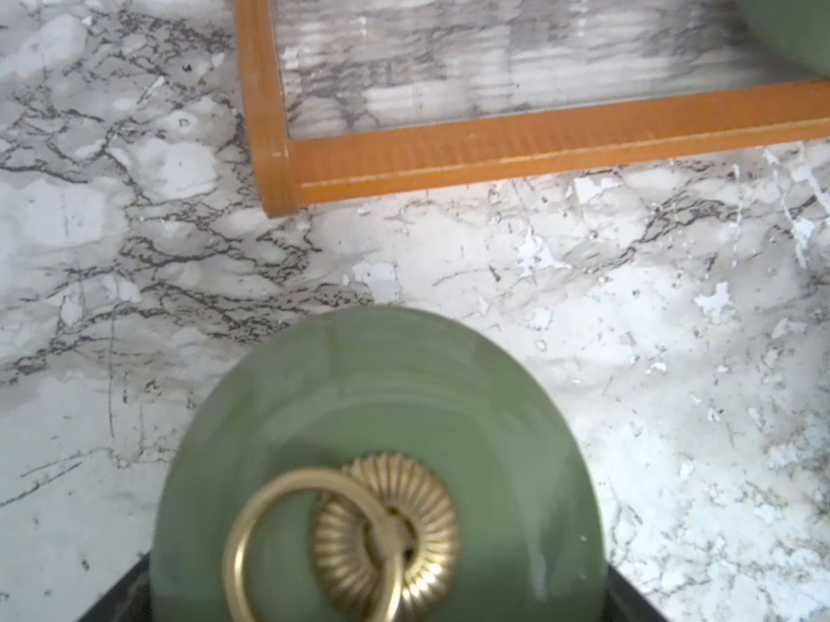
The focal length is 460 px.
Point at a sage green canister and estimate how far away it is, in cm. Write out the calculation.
Pixel: (449, 559)
Edge pixels: (160, 506), (597, 506)
Apparent size = 597 − 160 = 437 px
True size ≈ 6.7 cm
Distance = focal length × true size / apparent size = 460 × 6.7 / 437 = 7.1 cm
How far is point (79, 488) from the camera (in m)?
0.15
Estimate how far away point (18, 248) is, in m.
0.16
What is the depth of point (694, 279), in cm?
17.2
